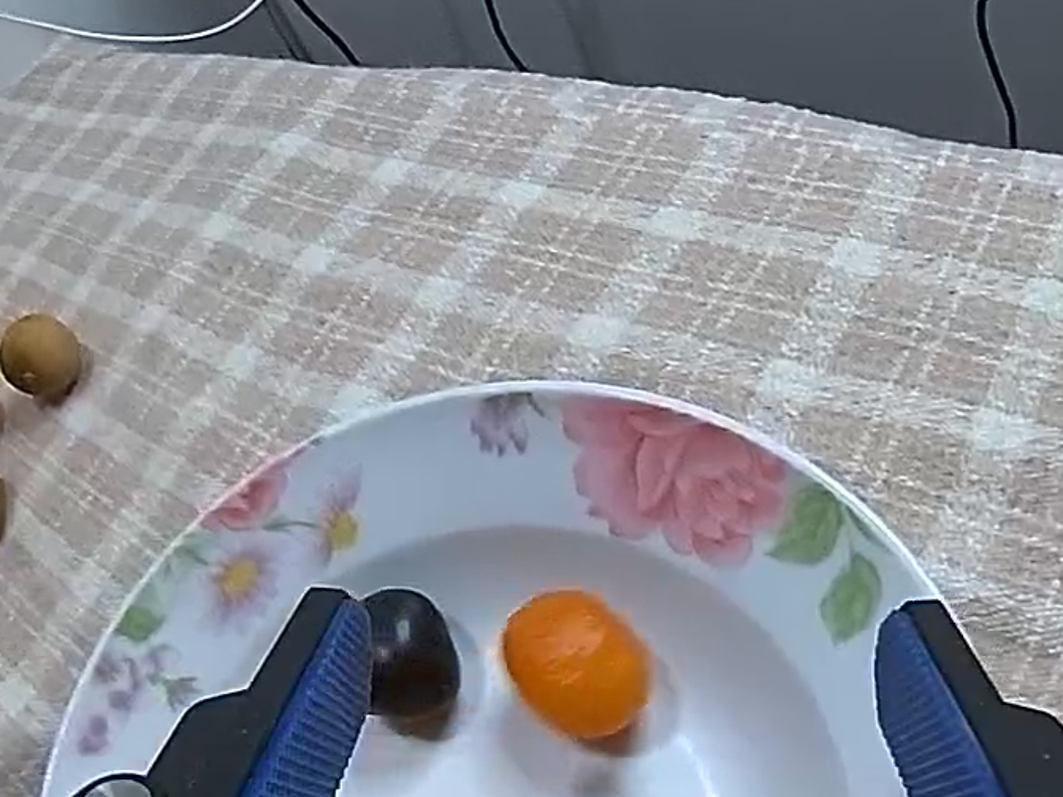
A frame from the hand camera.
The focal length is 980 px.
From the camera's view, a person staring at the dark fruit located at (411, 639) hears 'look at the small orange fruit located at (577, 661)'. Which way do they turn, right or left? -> Right
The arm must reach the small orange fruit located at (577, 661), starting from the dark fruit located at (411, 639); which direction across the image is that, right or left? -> Right
